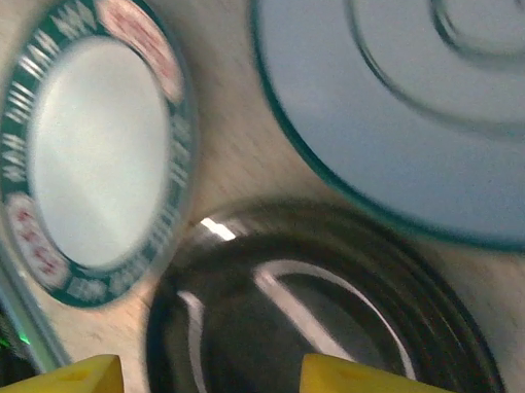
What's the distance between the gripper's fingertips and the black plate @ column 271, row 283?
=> approximately 8.9 cm
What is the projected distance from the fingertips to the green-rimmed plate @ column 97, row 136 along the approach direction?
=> approximately 16.9 cm
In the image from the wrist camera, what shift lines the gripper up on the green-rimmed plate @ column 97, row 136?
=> left 6.6 cm, up 1.4 cm
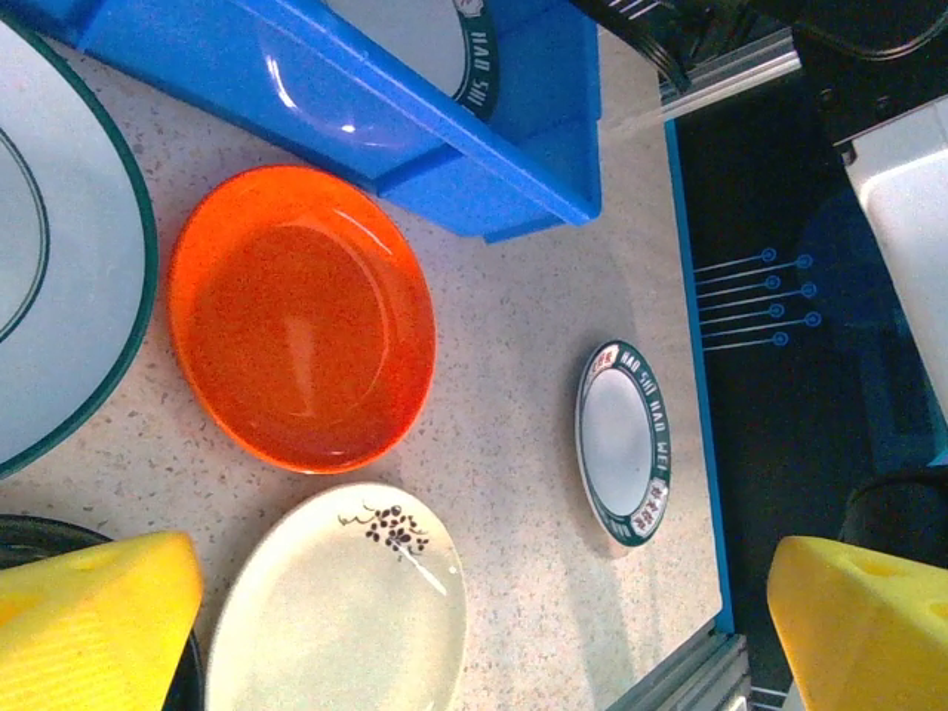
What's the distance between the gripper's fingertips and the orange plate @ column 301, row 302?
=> approximately 22.4 cm
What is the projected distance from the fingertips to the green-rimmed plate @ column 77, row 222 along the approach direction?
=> approximately 14.1 cm
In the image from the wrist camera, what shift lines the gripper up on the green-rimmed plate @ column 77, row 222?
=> left 15.1 cm, up 2.0 cm
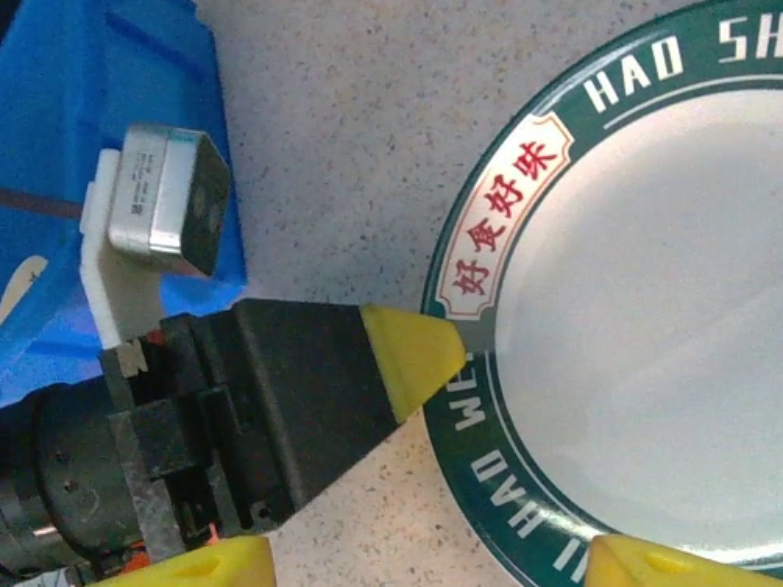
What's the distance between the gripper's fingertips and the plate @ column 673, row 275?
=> approximately 13.2 cm
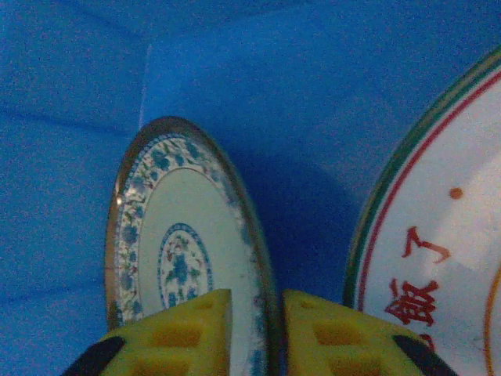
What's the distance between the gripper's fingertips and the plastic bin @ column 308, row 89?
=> approximately 8.4 cm
